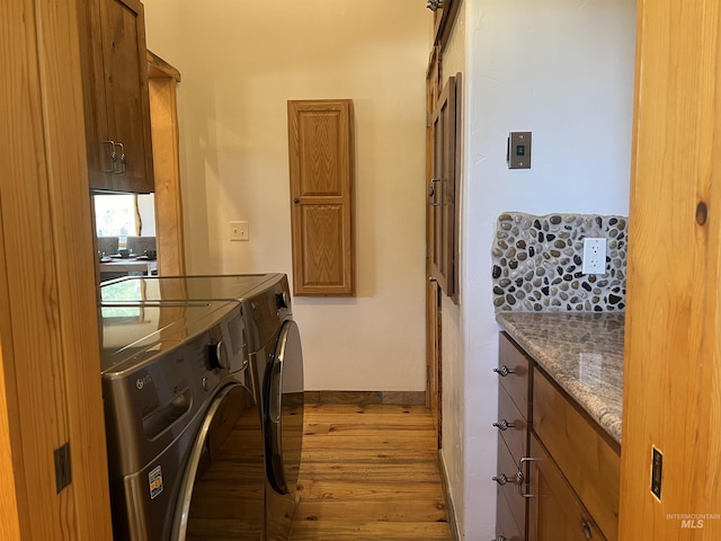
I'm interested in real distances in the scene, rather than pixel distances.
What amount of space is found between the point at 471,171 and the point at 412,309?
1640 mm

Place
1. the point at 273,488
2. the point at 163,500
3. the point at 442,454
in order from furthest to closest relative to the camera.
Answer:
the point at 442,454 > the point at 273,488 > the point at 163,500

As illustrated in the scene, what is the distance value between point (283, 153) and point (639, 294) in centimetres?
262

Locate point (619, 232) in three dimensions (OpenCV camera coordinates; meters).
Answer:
(0.77, -0.11, 1.39)

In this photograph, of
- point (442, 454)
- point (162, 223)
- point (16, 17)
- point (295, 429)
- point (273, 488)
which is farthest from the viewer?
point (162, 223)

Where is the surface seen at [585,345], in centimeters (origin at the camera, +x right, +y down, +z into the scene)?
(52, 17, 108)

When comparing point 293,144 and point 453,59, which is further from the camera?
point 293,144

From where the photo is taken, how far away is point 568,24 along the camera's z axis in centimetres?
134

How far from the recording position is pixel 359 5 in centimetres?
279

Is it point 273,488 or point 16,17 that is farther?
point 273,488

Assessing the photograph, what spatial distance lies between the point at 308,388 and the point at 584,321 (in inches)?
81.6

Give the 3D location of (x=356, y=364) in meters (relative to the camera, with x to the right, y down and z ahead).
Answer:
(-0.03, 0.61, 3.00)

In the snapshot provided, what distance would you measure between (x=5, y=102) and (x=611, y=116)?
1441mm

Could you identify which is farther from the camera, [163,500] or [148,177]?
[148,177]

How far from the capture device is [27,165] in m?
0.50

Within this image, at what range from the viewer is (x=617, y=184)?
139 centimetres

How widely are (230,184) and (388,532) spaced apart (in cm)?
213

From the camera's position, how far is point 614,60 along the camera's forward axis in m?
1.34

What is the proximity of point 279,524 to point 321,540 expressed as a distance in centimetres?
40

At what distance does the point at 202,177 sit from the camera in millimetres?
2920

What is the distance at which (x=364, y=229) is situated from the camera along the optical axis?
9.54ft

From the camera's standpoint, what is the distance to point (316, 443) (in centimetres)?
251

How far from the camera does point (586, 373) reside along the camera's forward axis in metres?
0.88
